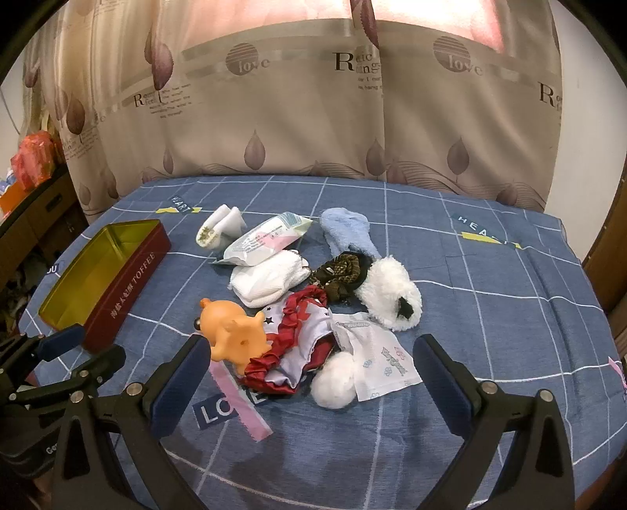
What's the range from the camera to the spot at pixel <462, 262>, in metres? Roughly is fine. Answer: 0.30 m
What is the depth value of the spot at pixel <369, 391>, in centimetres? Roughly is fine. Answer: 16 cm
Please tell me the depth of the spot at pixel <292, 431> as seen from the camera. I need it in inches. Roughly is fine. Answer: 6 in
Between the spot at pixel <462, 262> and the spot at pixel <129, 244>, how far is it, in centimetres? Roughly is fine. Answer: 57 cm
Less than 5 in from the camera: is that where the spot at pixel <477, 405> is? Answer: Yes
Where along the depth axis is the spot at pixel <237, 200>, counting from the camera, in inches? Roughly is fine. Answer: 18 in
